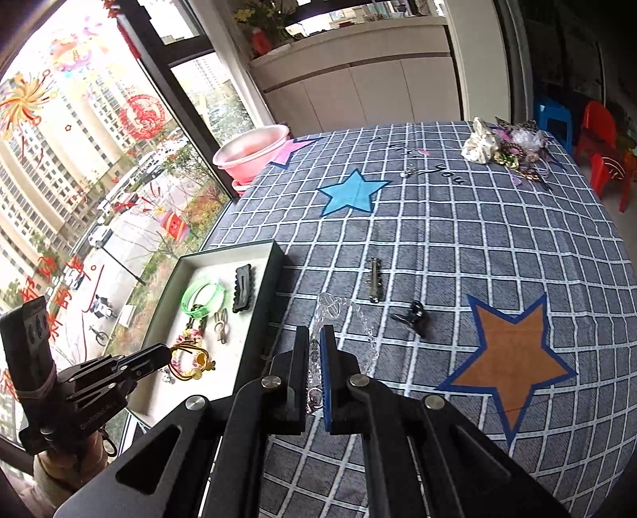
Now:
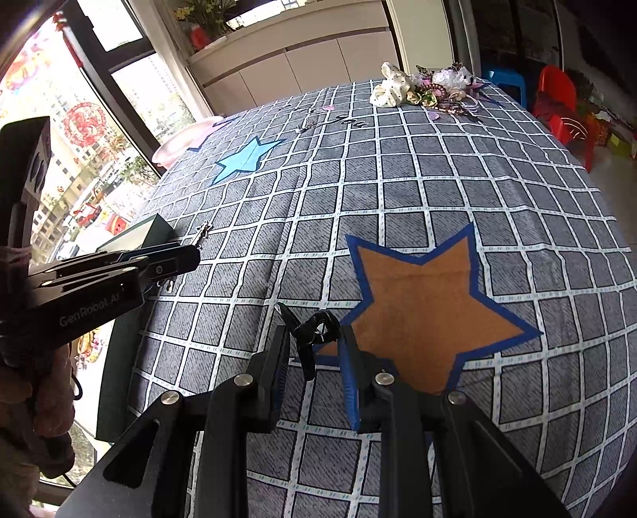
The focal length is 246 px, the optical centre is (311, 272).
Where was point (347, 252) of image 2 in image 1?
[469, 309]
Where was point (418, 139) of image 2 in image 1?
[509, 208]
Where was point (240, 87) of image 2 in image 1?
[301, 96]
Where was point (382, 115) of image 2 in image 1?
[476, 173]
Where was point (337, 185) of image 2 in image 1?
[453, 246]
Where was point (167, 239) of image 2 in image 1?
[282, 266]
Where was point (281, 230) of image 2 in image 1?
[414, 282]
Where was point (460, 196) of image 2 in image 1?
[539, 269]
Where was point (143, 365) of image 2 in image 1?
hidden
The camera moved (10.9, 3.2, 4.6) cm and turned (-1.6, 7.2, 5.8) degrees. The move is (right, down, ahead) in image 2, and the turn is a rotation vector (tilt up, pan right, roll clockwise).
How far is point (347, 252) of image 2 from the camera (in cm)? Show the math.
In image 1: (469, 309)
Lens distortion: too large to triangulate
Depth ≈ 18.5 cm
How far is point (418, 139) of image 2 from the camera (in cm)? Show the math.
In image 1: (509, 208)
Lens distortion: too large to triangulate
Depth ≈ 24.0 cm
